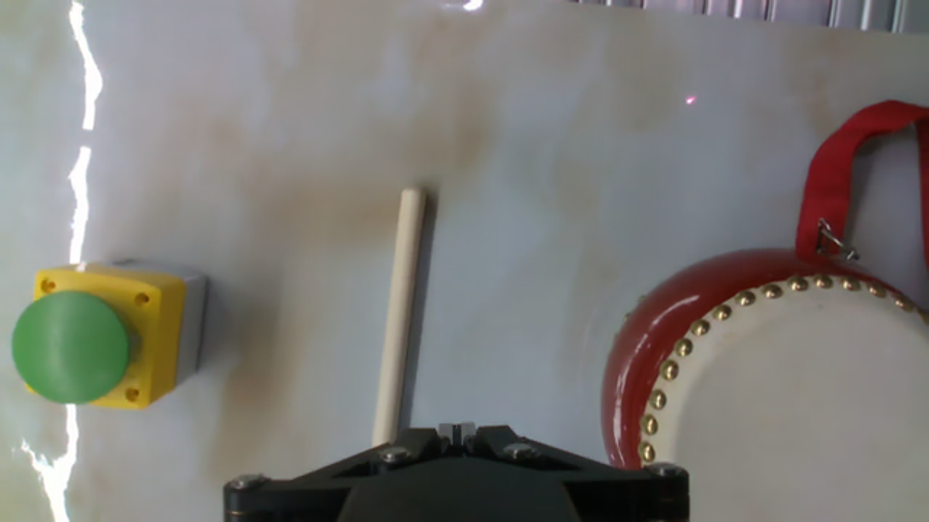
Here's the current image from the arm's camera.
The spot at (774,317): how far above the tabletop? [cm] 11.0 cm
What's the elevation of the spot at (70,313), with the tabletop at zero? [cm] 8.6 cm
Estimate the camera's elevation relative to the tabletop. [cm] 42.7 cm
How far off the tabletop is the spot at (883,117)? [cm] 2.3 cm
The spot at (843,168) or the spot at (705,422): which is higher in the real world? the spot at (705,422)
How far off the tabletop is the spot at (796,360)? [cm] 11.4 cm
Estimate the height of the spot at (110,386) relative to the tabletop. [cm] 8.3 cm
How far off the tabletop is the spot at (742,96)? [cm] 0.0 cm
